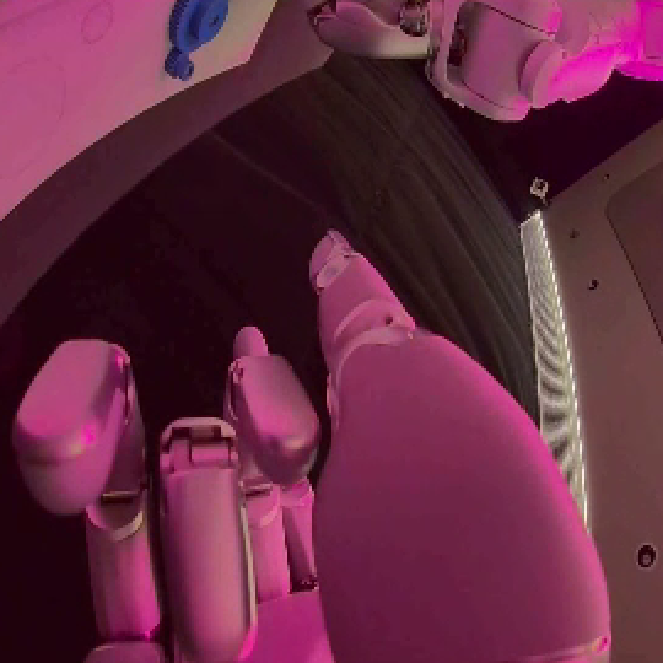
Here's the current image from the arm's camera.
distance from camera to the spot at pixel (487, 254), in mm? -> 1791
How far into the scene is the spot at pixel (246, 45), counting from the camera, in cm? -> 34.4
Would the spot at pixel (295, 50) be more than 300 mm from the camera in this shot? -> Yes.
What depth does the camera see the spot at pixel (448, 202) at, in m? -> 1.648
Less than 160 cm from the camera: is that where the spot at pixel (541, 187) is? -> No.
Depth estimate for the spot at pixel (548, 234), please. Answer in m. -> 2.486
